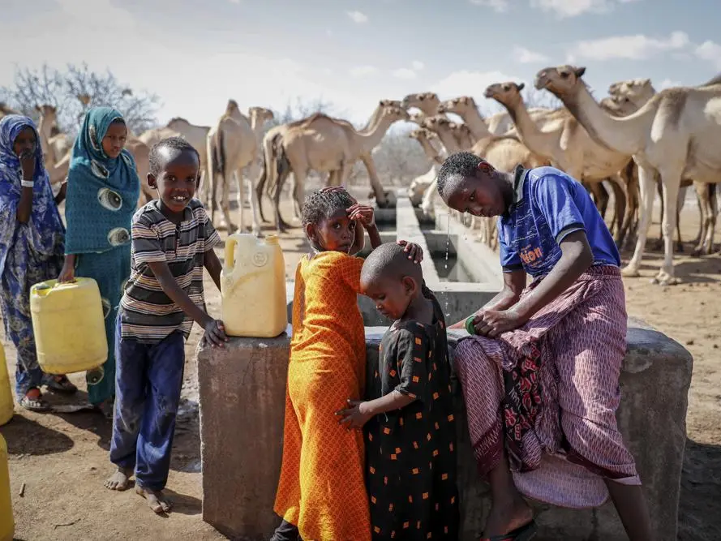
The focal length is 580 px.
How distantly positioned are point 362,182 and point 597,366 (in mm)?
37849

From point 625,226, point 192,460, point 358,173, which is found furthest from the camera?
point 358,173

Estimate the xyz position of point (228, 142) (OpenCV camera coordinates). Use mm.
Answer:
(-2772, -2686, 12210)

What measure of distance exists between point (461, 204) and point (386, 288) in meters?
0.49

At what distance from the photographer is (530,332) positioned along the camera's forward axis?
210 cm

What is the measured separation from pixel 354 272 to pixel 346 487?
2.52ft

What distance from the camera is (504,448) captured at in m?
2.15

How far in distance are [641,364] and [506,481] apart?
0.69 m

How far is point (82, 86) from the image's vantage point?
1071 inches

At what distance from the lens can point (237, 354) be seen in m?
2.39

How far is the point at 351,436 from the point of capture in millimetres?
2080

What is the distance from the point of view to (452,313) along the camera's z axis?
3816 mm

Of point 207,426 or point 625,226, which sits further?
point 625,226

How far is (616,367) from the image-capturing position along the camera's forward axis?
81.6 inches

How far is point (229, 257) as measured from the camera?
7.84ft

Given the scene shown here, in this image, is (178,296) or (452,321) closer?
(178,296)

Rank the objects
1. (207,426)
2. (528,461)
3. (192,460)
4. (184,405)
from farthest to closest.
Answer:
(184,405)
(192,460)
(207,426)
(528,461)

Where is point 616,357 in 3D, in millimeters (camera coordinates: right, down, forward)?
(902, 306, 2068)

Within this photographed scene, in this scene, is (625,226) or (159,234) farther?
(625,226)

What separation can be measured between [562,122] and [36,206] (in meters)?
7.87

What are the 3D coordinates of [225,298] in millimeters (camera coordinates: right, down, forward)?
(-550, 113, 2376)

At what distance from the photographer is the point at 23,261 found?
3.89 meters

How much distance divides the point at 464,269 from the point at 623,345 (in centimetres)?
434
